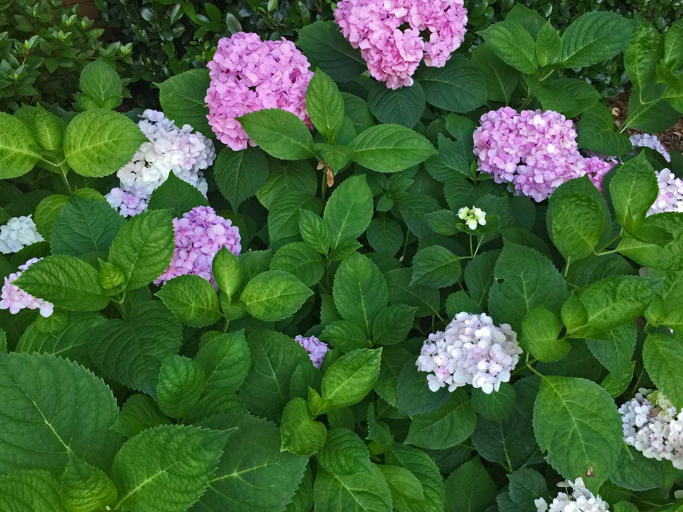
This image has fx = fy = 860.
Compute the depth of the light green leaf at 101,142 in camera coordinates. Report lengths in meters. Approximately 1.09 meters
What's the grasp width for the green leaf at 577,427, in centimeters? Approximately 9 centimeters
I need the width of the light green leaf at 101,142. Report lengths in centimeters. Approximately 8 centimeters
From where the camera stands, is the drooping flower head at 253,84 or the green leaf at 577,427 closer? The green leaf
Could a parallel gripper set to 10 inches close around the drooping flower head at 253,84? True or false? True
